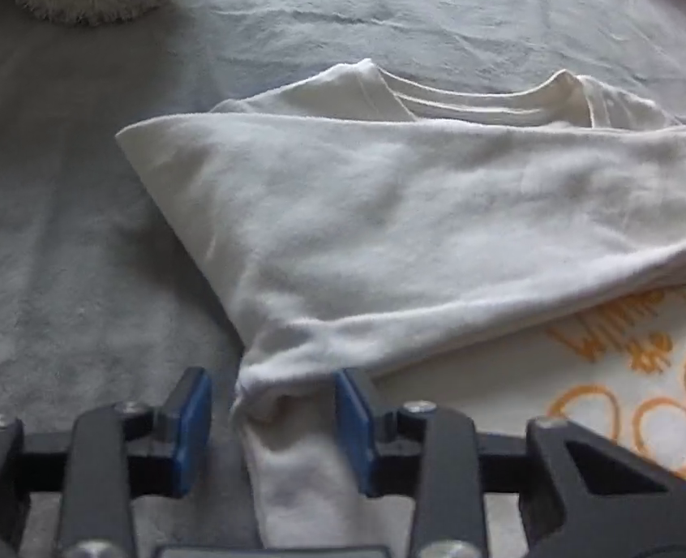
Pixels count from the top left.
How far apart, point to point, are pixel 561,375 and pixel 645,223 in cm? Answer in JSON. Answer: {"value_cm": 11.0}
Please report the distance between the lens and pixel 276,130. (in cm) Answer in JSON. Answer: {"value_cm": 22.4}
Work out whether pixel 654,236 or pixel 312,459 is the more distant one. Answer in JSON. Answer: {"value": "pixel 654,236"}
Could you estimate how far pixel 184,106 is from the camera in cm? Answer in JSON. Answer: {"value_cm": 26.0}
Find the depth of pixel 645,223. (in cm) Answer in JSON. Answer: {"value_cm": 26.7}
Does the gap between the lens and pixel 561,375 exceed 40 cm? Answer in JSON. Answer: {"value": false}
the camera and pixel 216,160 less than 9.1 cm apart? Answer in JSON. Answer: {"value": false}
